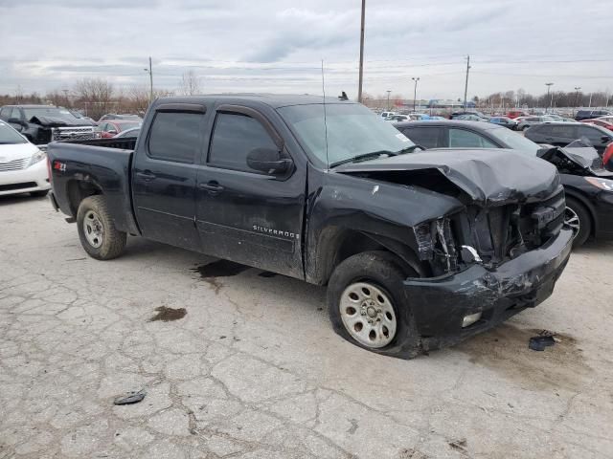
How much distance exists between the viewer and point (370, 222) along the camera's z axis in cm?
354

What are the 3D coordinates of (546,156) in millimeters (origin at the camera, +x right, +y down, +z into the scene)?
(3091, -944, 6512)

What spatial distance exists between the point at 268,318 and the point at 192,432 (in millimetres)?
1639

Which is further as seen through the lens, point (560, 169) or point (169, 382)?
point (560, 169)

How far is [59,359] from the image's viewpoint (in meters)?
3.74

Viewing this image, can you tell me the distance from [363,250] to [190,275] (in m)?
2.36

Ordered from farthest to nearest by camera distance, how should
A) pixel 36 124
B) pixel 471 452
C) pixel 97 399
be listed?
pixel 36 124, pixel 97 399, pixel 471 452

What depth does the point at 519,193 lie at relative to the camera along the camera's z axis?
3613mm

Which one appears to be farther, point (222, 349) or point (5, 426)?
point (222, 349)

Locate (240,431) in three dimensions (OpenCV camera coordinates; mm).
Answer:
(-375, 1159, 2891)

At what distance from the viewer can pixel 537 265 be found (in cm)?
357

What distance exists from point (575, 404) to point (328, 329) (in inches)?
73.5

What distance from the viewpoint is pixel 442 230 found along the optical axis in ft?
11.1

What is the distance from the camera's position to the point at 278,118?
4.27 metres

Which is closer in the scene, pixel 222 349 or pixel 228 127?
pixel 222 349

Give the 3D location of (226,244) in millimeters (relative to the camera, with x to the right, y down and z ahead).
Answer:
(-739, 137, 4672)

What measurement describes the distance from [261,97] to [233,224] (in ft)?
4.02

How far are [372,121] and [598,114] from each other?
2029 inches

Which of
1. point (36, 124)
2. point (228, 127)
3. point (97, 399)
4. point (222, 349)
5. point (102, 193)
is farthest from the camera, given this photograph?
point (36, 124)

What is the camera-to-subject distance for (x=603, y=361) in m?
3.67

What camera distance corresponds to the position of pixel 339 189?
3.77 metres

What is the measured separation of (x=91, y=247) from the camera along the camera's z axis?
6.22m

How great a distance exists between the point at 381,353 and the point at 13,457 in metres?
2.38
